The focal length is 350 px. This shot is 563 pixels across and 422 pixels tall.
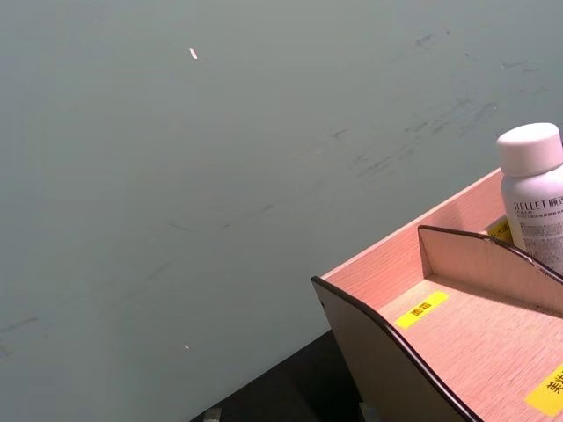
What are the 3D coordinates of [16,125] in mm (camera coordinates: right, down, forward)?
(-232, -70, 299)

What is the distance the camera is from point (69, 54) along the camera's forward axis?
0.986 feet

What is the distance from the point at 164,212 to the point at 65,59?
0.527ft

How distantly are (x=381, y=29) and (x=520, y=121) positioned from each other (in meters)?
0.247

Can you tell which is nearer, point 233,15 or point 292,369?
point 233,15

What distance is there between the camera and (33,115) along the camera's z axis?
301 mm

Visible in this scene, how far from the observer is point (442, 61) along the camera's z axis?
416 millimetres

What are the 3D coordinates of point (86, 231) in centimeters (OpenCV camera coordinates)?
(-19.0, 2.5, 33.3)

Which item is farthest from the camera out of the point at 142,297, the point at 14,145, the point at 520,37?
the point at 520,37

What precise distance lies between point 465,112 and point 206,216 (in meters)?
0.350

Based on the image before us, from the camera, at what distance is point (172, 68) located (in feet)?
1.075

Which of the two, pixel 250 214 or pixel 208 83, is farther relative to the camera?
pixel 250 214

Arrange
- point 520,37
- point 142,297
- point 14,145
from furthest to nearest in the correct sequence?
1. point 520,37
2. point 142,297
3. point 14,145

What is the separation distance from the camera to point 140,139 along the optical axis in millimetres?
331

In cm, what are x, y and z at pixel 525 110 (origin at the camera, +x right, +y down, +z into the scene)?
(33.3, -13.1, 47.1)

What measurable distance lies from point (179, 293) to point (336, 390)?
19.0cm

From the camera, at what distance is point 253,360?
0.417m

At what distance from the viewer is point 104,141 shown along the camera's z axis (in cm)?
32.2

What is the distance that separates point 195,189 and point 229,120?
0.256ft

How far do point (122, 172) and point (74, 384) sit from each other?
0.229 metres

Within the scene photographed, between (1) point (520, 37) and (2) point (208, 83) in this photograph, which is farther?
(1) point (520, 37)

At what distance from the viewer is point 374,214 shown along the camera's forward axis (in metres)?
0.429

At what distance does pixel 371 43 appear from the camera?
384mm
